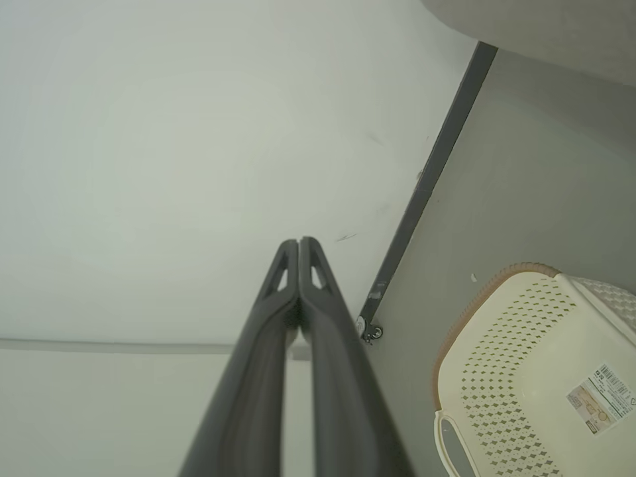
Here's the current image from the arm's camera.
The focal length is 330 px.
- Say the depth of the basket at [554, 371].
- 47.0 cm
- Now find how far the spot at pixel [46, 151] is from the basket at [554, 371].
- 91.0 cm
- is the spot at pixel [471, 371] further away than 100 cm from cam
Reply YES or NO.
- NO
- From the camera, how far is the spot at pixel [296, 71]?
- 59.4 cm
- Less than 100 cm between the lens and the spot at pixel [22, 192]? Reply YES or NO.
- YES
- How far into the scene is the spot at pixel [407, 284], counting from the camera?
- 84.1 cm
